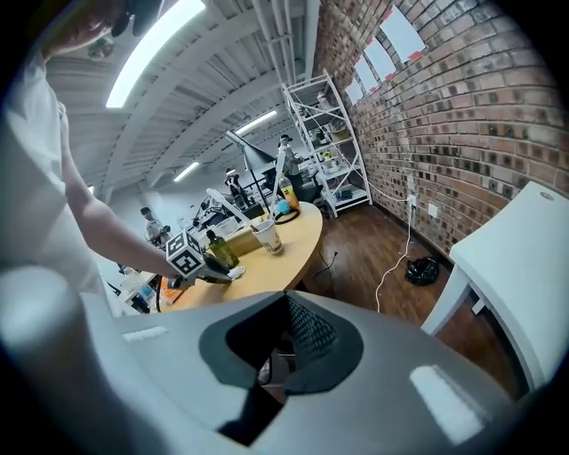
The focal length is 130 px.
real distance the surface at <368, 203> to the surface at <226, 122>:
4.19 m
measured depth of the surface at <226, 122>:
3.12 m
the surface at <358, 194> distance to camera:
1.98 m
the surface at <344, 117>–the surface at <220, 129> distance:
3.69 m
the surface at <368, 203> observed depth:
1.92 m
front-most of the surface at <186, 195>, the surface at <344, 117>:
The surface at <344, 117>
